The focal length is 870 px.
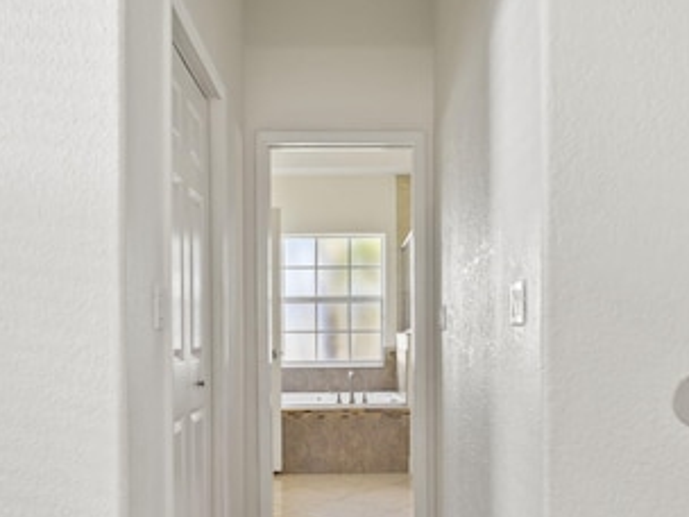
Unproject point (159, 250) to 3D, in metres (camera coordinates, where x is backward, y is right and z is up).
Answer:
(-2.34, -0.50, 0.02)

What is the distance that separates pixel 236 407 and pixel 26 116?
7.61ft

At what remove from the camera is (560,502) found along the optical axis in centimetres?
188

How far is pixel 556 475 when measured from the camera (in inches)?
74.2

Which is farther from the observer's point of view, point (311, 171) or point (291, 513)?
point (311, 171)

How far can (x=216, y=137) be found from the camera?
3649 millimetres

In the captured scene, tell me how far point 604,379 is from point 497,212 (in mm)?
769

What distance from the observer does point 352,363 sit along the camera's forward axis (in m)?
7.69

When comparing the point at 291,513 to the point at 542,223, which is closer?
the point at 542,223

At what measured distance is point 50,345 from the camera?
191cm

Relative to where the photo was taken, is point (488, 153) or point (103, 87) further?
point (488, 153)

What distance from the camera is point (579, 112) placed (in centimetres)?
194

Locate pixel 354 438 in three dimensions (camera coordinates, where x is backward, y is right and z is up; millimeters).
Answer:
(-6501, 78, -1377)

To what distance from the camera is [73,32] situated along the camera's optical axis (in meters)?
1.97

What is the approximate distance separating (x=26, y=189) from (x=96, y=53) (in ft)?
1.11

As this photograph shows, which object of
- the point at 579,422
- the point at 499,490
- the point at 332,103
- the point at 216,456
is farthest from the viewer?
the point at 332,103

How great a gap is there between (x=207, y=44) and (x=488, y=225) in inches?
50.6

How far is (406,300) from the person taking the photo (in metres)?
7.62

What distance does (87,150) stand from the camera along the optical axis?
194cm

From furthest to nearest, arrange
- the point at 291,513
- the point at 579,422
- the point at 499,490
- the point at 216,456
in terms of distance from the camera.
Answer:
the point at 291,513
the point at 216,456
the point at 499,490
the point at 579,422

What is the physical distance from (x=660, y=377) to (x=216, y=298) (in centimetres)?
210

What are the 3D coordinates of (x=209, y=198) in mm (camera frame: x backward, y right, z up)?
(-3585, -551, 239)

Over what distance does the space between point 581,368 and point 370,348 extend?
5897 mm
